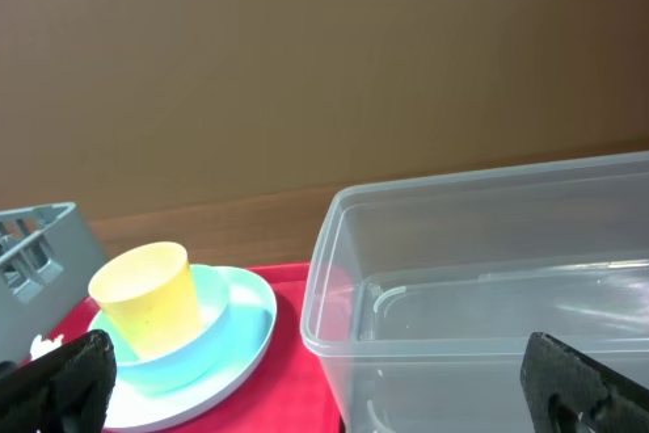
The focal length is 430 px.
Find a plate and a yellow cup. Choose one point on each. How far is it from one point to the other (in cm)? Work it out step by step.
Plate: at (140, 412), depth: about 30.5 cm
Yellow cup: at (143, 293), depth: about 29.7 cm
Offset across the image: about 8.9 cm
Depth offset = 30.5 - 29.7 = 0.8 cm
Distance = sqrt(offset across the image^2 + depth offset^2) = sqrt(8.9^2 + 0.8^2) = 8.9 cm
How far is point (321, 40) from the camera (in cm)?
54.6
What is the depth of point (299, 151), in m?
0.621
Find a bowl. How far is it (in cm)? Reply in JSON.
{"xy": [157, 374], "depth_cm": 30.1}
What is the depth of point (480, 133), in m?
0.587
